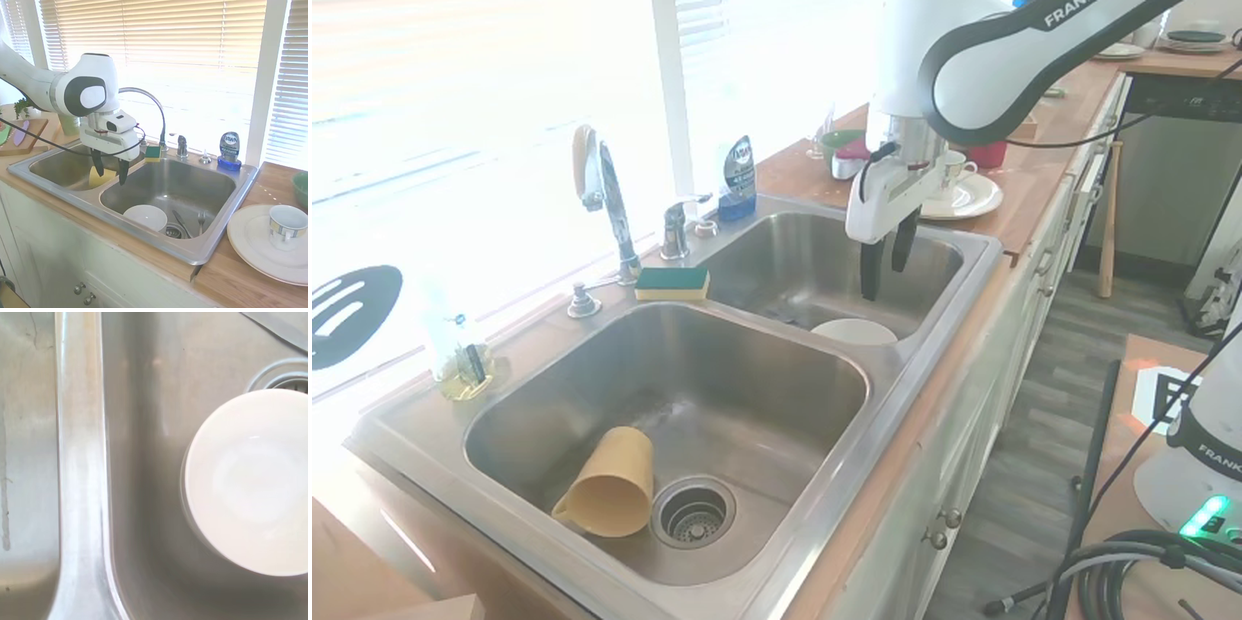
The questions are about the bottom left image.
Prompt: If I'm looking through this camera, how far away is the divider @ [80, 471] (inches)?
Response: The distance from the camera to the divider @ [80, 471] is 9.0 inches.

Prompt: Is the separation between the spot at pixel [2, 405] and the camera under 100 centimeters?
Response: Yes

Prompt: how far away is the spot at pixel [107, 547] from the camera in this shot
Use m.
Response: In camera coordinates, the spot at pixel [107, 547] has a depth of 0.225 meters.

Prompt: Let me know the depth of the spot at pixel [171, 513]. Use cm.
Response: Measured from the camera, the spot at pixel [171, 513] is 41.0 centimeters away.

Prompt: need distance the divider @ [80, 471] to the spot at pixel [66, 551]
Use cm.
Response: From the divider @ [80, 471] to the spot at pixel [66, 551] it is 4.7 centimeters.

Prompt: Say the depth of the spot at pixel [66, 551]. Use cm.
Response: The distance from the camera to the spot at pixel [66, 551] is 22.4 centimeters.

